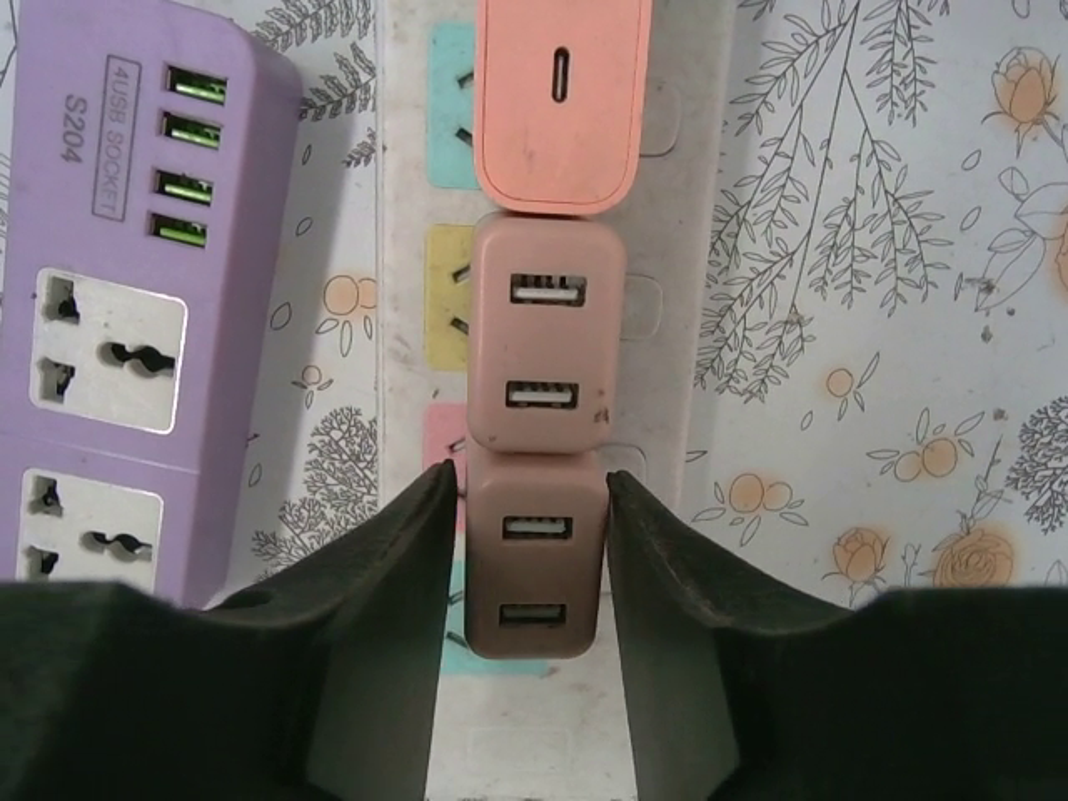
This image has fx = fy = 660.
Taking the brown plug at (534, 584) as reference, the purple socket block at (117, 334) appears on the left side in the photo.
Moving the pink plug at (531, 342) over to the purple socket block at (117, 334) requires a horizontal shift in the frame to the left.
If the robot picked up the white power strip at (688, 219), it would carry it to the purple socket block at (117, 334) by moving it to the left in the frame.
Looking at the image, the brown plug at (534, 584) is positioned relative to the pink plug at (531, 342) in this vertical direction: down.
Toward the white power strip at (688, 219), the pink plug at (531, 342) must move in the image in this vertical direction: up.
